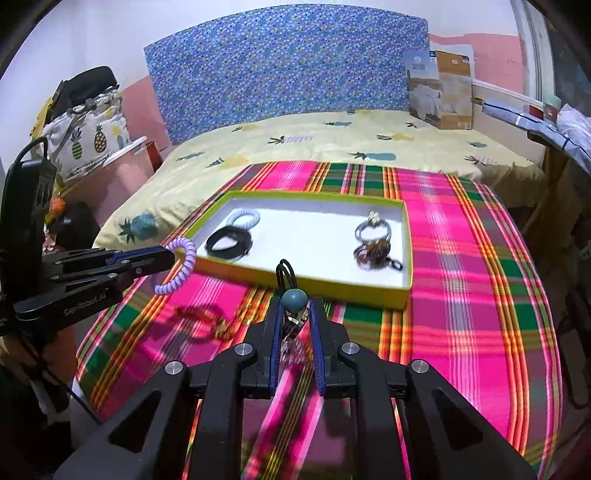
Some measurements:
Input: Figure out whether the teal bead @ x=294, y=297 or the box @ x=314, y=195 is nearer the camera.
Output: The teal bead
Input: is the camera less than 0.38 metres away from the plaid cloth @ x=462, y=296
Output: Yes
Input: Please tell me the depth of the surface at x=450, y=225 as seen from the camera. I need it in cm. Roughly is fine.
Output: 28 centimetres
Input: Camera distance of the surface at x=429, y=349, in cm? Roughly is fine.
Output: 16 centimetres
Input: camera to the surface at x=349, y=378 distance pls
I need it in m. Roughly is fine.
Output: 0.06 metres
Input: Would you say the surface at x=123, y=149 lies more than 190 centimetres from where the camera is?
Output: No
